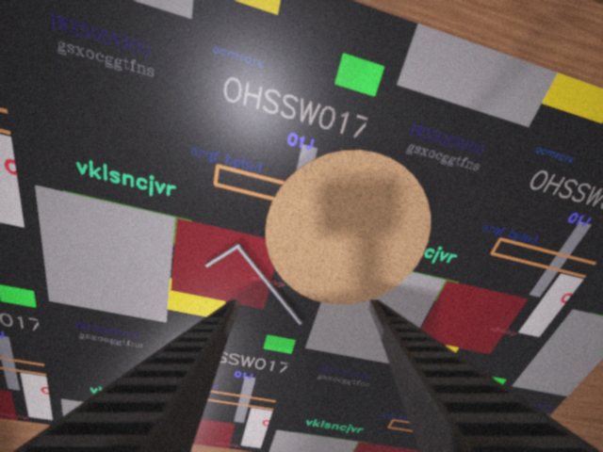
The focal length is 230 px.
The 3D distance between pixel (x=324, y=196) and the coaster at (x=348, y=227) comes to 1 inch.
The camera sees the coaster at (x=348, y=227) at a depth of 5 inches.
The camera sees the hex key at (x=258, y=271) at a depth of 6 inches.
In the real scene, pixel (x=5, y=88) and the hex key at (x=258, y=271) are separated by 6 inches, point to point.
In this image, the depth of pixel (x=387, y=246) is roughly 6 inches.
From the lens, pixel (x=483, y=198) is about 5 inches away.
